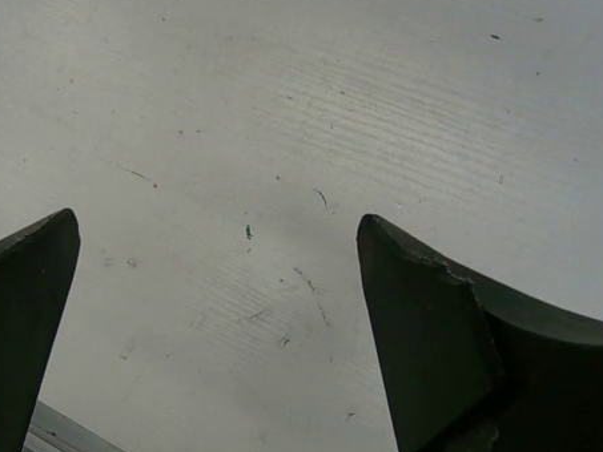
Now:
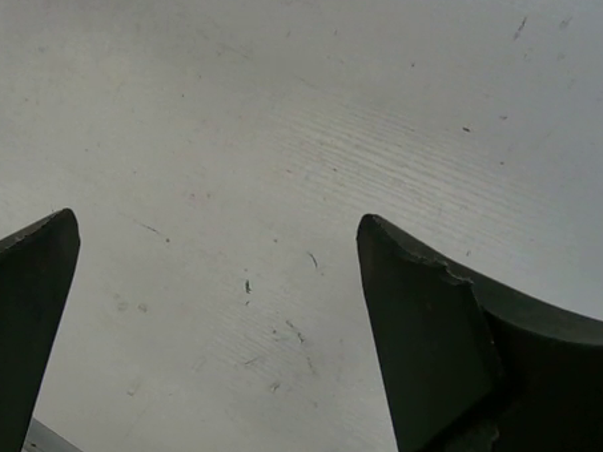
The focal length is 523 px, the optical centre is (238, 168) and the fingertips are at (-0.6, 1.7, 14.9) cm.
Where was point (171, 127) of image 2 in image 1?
[151, 56]
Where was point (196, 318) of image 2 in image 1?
[192, 270]
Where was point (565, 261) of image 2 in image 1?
out of view
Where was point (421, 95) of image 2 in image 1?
out of view
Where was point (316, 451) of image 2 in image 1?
[333, 409]
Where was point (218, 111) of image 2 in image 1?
[205, 33]
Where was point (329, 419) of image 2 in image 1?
[347, 374]
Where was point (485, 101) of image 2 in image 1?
[516, 2]
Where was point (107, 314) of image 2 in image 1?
[92, 272]
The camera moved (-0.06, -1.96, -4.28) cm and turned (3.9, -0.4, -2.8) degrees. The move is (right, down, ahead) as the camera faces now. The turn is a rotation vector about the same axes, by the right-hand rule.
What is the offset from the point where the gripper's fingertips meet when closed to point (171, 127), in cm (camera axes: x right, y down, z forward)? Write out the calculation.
Match in image 1: (151, 56)
Lens distortion: small
Corrected for the turn = (151, 56) rotated by (-3.9, 0.4, 2.8) degrees = (160, 89)
Parallax in y = 89 - 127 = -38 px
Pixels from centre = 89 - 168 = -79 px
Depth = (focal length * move down - pixels from centre * move ahead) / parallax = (523 * (-1.96) - (-79) * (-4.28)) / (-38) = (-1025.08 - 338.12) / (-38) = -1363.2 / (-38) = 35.9 cm
Right of the camera = (x - centre x) * depth / focal length = (171 - 238) * 35.9 / 523 = -4.6 cm
Down from the camera = (y - centre y) * depth / focal length = (127 - 168) * 35.9 / 523 = -2.8 cm
From the fingertips = (right, down, depth) - fingertips = (-4.6, -2.8, 35.9) - (-0.6, 1.7, 14.9) = (-4.0, -4.5, 21.0) cm
Is that point where the fingertips would close? no
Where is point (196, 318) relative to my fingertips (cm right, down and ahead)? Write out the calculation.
Match in image 1: (192, 270)
Lens distortion: small
Corrected for the turn = (192, 270) rotated by (-3.9, 0.4, 2.8) degrees = (189, 305)
Parallax in y = 305 - 318 = -13 px
Pixels from centre = 305 - 168 = 137 px
Depth = (focal length * move down - pixels from centre * move ahead) / parallax = (523 * (-1.96) - 137 * (-4.28)) / (-13) = (-1025.08 - (-586.36)) / (-13) = -438.72 / (-13) = 33.7 cm
Right of the camera = (x - centre x) * depth / focal length = (196 - 238) * 33.7 / 523 = -2.7 cm
Down from the camera = (y - centre y) * depth / focal length = (318 - 168) * 33.7 / 523 = 9.7 cm
From the fingertips = (right, down, depth) - fingertips = (-2.7, 9.7, 33.7) - (-0.6, 1.7, 14.9) = (-2.1, 8.0, 18.8) cm
Is that point where the fingertips would close? no
